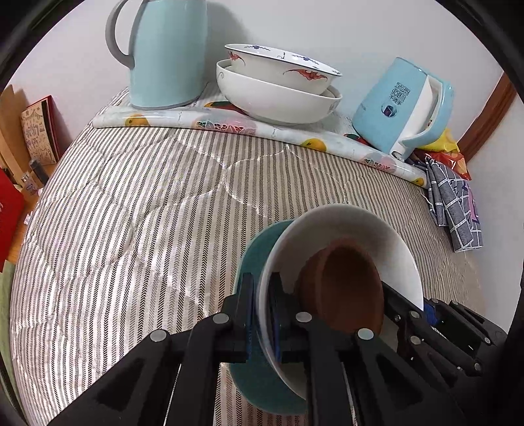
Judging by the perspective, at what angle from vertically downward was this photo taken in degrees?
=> 35°
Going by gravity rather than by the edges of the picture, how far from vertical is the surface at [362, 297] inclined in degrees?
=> 63°
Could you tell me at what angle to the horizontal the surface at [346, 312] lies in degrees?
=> 5°
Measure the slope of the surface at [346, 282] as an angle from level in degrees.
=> 22°
